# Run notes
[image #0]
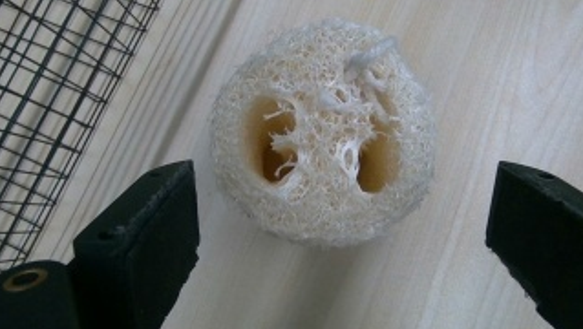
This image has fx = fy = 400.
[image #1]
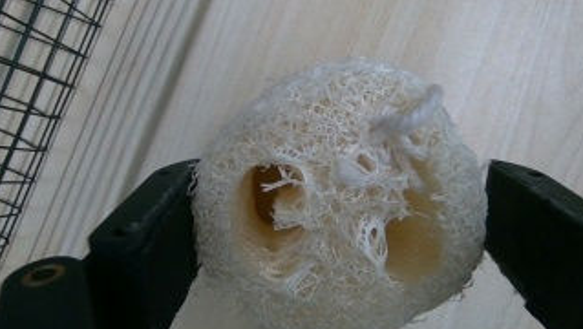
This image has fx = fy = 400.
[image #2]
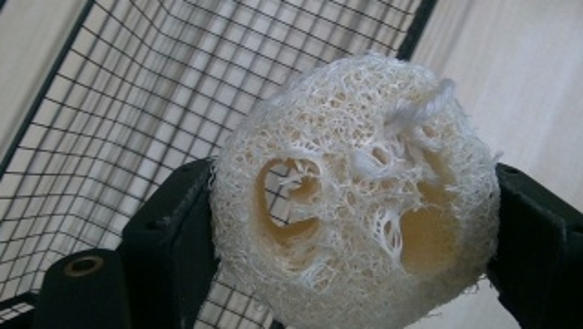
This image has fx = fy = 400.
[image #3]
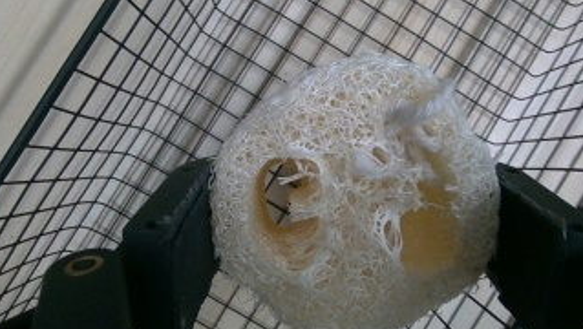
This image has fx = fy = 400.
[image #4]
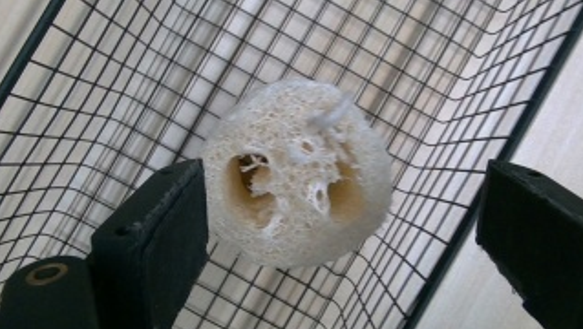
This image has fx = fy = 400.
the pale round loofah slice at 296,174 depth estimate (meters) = 0.121
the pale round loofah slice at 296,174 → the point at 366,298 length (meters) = 0.110
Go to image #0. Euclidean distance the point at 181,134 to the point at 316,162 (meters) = 0.103
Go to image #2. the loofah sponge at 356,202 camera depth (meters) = 0.070
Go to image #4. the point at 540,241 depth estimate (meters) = 0.076
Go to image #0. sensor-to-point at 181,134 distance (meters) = 0.190
